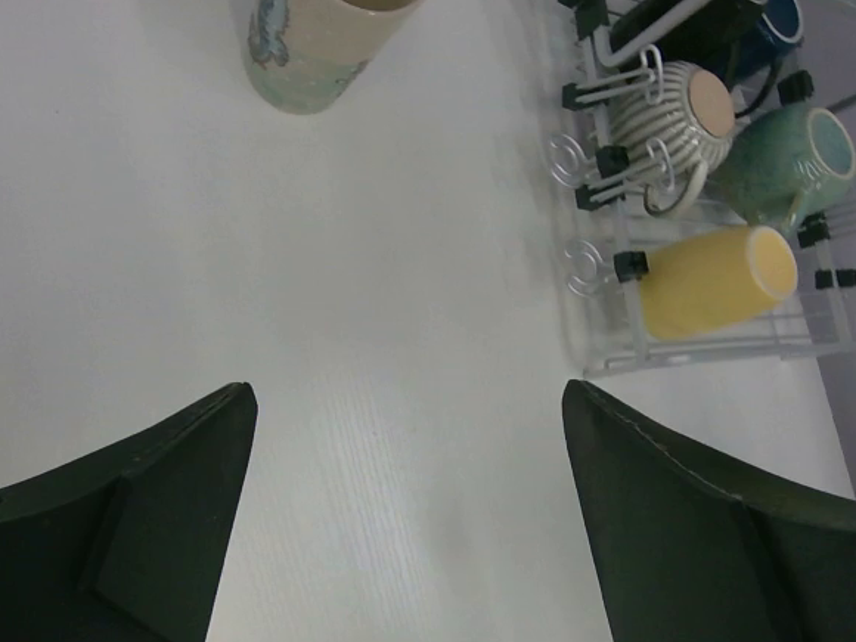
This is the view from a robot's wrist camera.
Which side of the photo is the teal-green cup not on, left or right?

Left.

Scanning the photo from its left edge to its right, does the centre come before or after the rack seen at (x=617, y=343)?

Before.

